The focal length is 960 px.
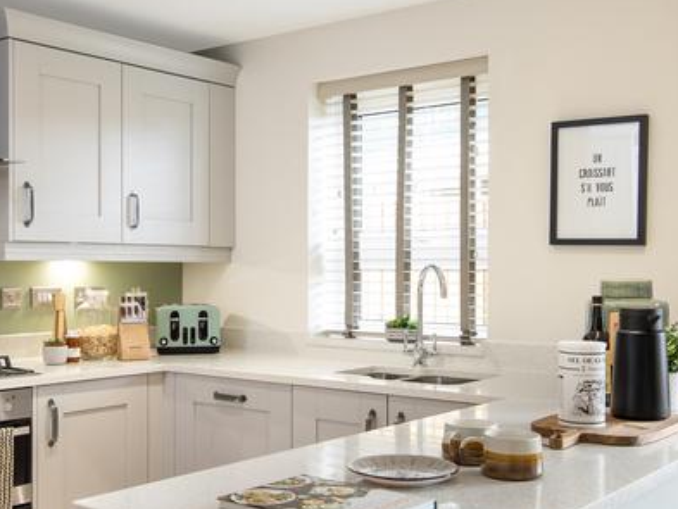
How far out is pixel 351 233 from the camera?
4305 millimetres

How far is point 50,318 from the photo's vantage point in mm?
4176

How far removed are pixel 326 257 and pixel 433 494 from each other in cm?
274

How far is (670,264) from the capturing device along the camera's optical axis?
10.9ft

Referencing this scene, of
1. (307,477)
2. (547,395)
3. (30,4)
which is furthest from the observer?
(30,4)

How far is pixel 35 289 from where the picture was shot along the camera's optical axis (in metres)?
4.10

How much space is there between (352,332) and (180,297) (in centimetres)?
104

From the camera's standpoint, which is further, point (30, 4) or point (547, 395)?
point (30, 4)

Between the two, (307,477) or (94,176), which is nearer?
(307,477)

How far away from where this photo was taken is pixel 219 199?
4550 millimetres

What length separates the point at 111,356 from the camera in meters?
4.21

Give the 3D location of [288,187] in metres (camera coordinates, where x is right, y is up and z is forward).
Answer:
(-0.23, 0.30, 4.43)

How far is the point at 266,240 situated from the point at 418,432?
2.31 metres

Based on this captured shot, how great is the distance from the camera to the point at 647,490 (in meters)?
1.82

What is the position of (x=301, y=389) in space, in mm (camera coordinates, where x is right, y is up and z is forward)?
(-144, -508, 3554)

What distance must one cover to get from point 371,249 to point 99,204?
1.19m

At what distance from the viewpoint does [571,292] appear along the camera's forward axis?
141 inches

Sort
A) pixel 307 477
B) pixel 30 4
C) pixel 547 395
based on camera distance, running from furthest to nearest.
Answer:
pixel 30 4 → pixel 547 395 → pixel 307 477

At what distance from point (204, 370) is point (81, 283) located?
2.82ft

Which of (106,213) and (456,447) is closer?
(456,447)

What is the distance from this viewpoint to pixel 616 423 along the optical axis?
2.32 meters

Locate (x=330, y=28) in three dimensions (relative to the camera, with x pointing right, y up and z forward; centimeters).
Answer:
(-4, 98, 433)

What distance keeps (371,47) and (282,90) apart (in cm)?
51
